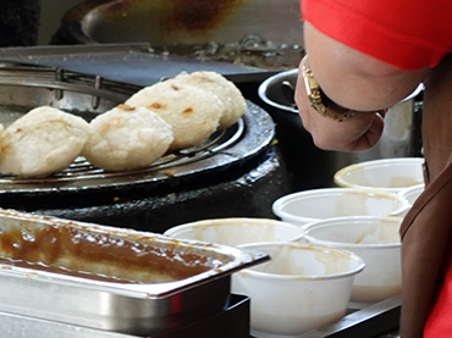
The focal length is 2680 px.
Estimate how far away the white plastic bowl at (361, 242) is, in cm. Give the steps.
Edge pixels: (305, 236), (399, 236)
True size ≈ 13.4 cm
Size in pixels = 399 - 305 = 94 px
Depth = focal length · true size / size in pixels = 2680 · 13.4 / 94 = 382.0 cm
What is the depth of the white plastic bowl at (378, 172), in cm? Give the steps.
Edge pixels: (334, 177), (423, 173)
True size ≈ 15.4 cm
Size in pixels = √((423 - 334)² + (177 - 173)²) = 89 px
Depth = focal length · true size / size in pixels = 2680 · 15.4 / 89 = 463.7 cm
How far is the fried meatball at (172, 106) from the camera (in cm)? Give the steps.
Edge pixels: (152, 85), (206, 139)
True size ≈ 13.1 cm
Size in pixels = √((206 - 152)² + (139 - 85)²) = 76 px
Depth = focal length · true size / size in pixels = 2680 · 13.1 / 76 = 461.9 cm
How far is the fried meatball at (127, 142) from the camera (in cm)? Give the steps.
Edge pixels: (87, 140), (172, 140)
True size ≈ 13.6 cm
Size in pixels = 172 - 87 = 85 px
Depth = focal length · true size / size in pixels = 2680 · 13.6 / 85 = 428.8 cm
